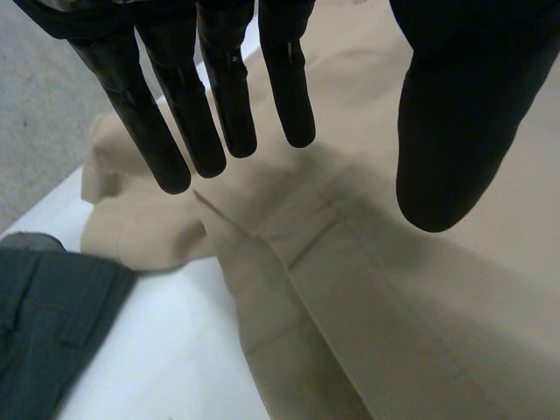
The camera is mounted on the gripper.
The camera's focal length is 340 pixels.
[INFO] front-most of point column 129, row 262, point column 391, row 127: Point column 391, row 127.
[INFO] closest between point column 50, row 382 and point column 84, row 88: Point column 50, row 382.
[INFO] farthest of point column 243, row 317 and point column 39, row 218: Point column 39, row 218.
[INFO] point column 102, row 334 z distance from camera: 8.7 inches.
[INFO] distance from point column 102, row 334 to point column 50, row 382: 1.4 inches.
